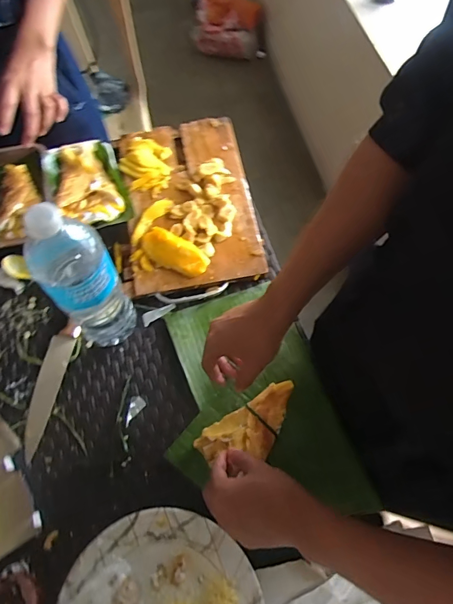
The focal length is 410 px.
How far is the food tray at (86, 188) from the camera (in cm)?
66.2
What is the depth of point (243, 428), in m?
0.51
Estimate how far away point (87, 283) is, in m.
0.46
